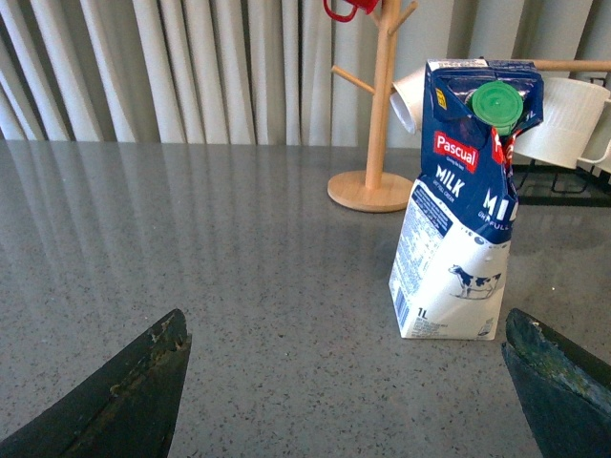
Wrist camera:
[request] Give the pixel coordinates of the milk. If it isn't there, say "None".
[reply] (463,206)
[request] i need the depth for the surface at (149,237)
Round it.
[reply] 43 cm.
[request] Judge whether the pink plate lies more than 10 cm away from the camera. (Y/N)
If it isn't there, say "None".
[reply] None
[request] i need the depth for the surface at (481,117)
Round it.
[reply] 22 cm.
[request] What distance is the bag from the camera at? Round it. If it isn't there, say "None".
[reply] None
